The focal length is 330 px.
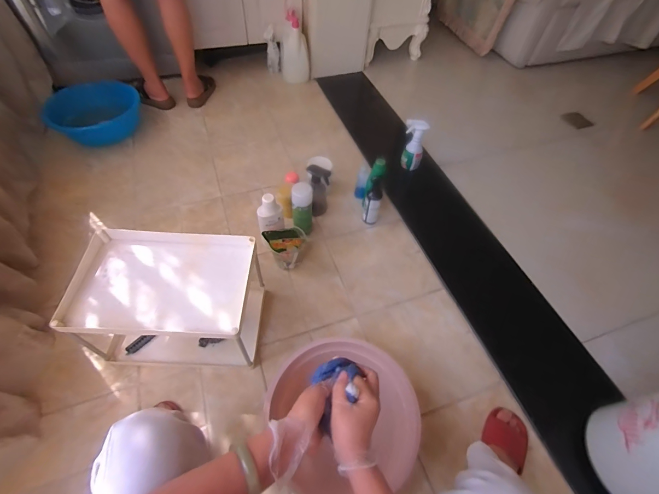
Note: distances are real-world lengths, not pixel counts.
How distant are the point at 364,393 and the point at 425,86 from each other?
6.650 ft

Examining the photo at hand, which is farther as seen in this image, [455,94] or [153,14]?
[455,94]

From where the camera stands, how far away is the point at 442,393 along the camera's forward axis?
33.99 inches

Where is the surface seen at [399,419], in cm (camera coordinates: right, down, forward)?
(15.3, 37.9, 72.5)

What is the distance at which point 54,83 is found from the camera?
147.7 cm

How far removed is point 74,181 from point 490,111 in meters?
2.039

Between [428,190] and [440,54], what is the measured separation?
4.263 feet

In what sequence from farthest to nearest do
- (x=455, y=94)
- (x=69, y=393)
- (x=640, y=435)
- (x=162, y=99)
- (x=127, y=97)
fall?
(x=455, y=94)
(x=162, y=99)
(x=127, y=97)
(x=69, y=393)
(x=640, y=435)

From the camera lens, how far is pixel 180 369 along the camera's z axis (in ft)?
2.857

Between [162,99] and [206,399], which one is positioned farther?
[162,99]

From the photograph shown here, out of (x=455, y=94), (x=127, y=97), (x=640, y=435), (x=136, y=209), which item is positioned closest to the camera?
(x=640, y=435)

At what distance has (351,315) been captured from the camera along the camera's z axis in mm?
981

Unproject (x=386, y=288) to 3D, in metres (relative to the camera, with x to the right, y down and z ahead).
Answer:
(0.176, 0.130, 1.025)

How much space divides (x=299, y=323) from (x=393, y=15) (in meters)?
1.759

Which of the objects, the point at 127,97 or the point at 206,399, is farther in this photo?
the point at 127,97

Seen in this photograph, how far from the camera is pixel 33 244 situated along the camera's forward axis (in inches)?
40.70

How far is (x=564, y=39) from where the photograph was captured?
1926mm

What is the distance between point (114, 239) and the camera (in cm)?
80.9

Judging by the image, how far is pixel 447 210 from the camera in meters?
1.331

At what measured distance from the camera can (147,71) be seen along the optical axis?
145.7cm

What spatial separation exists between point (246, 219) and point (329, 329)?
0.489 meters

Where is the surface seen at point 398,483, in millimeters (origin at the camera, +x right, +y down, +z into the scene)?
(137, 471, 659)

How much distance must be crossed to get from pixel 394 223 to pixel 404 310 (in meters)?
0.321
